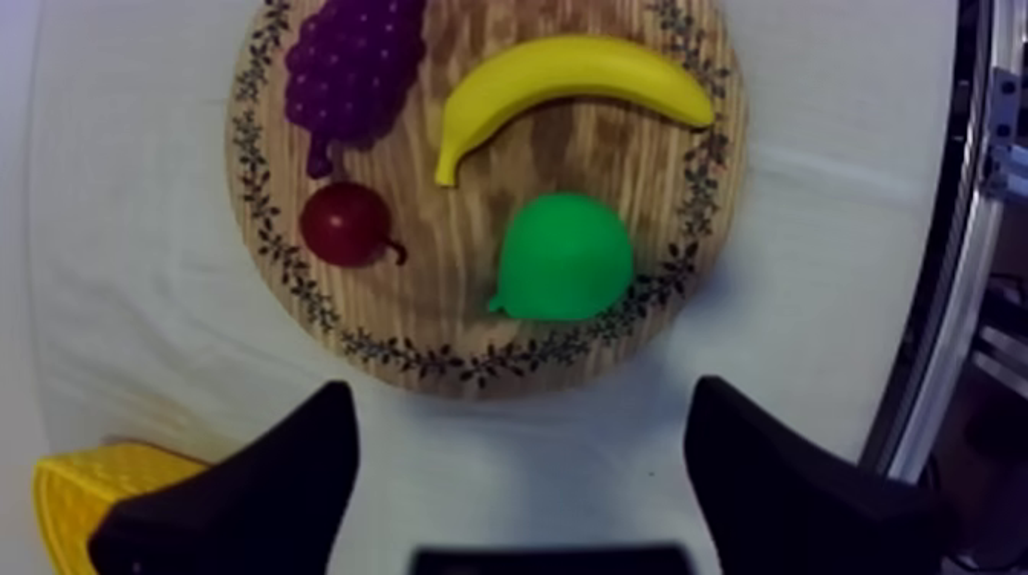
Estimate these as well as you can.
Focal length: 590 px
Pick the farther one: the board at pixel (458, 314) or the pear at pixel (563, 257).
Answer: The board.
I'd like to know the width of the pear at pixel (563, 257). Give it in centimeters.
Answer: I'd say 7.4 cm.
